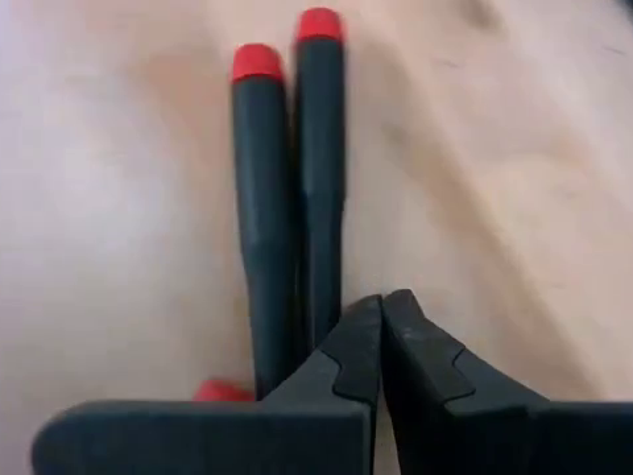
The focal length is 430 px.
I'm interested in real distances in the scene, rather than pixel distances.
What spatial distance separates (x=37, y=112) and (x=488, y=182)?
114mm

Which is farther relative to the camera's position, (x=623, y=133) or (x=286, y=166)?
(x=623, y=133)

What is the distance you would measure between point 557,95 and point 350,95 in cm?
6.3

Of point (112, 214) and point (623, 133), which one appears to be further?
point (623, 133)

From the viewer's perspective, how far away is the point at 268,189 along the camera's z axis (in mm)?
97

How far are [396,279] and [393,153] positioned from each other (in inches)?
1.32

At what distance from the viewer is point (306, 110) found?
10.3 cm

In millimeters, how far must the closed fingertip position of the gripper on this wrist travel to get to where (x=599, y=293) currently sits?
60

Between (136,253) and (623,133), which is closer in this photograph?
(136,253)

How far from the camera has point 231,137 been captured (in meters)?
0.108

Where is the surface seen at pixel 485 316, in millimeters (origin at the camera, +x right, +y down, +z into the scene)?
(43, 20, 106)

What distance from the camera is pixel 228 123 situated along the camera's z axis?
0.109 meters

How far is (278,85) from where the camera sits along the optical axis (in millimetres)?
104

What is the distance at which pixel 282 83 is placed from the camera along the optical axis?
0.346 ft

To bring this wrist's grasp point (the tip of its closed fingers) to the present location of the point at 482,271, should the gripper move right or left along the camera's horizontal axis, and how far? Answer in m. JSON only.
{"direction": "right", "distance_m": 0.026}

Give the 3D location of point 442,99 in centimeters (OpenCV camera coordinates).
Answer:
(3.5, -3.9, 11.8)

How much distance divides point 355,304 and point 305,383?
3.8cm

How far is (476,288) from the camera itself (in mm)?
107

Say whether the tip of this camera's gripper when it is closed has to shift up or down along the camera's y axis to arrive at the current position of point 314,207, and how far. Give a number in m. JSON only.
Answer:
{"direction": "up", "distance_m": 0.027}

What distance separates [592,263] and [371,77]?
8.0 cm

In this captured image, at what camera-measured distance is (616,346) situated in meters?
0.108

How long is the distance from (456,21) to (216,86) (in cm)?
7.3

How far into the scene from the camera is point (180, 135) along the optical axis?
0.350 feet

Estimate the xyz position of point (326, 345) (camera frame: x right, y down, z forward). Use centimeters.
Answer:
(0.2, 1.9, 7.6)

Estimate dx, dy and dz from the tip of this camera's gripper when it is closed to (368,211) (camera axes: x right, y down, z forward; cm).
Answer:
(-0.3, -2.6, 0.0)
